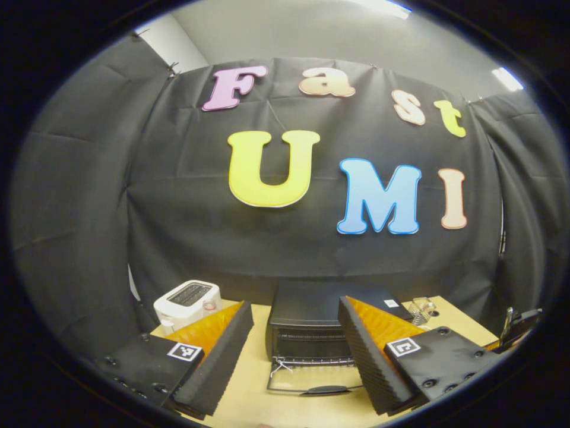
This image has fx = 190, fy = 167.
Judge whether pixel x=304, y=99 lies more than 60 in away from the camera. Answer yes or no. no
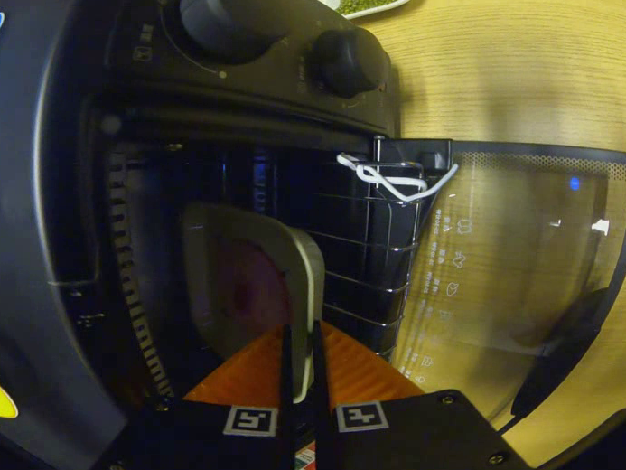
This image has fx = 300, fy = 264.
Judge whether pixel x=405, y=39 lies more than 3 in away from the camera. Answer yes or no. yes
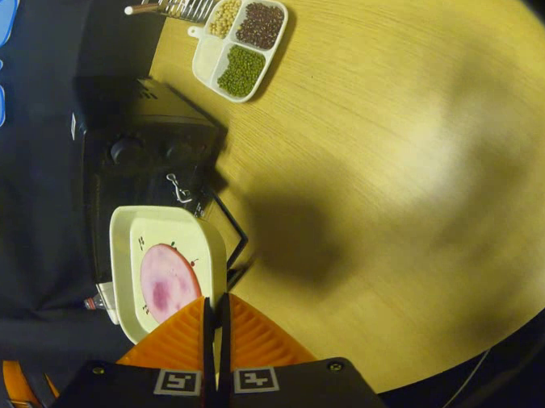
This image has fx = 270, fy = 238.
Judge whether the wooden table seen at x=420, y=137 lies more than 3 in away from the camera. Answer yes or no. yes
